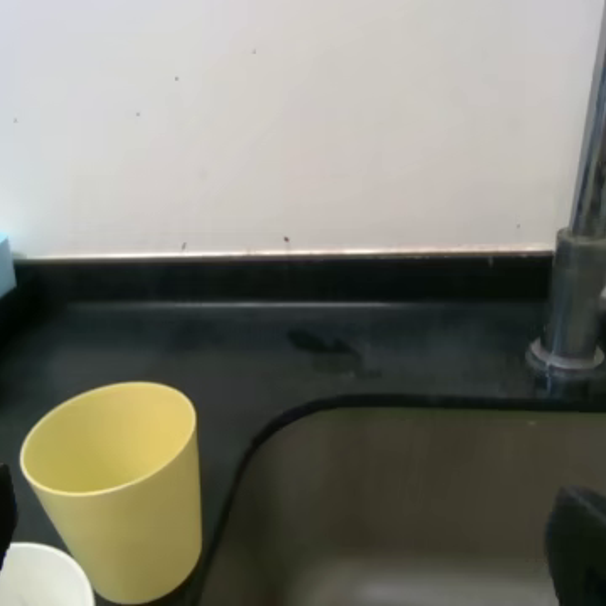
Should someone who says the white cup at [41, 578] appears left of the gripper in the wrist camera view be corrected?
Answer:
No
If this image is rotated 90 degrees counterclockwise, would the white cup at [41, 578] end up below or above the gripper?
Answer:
Below
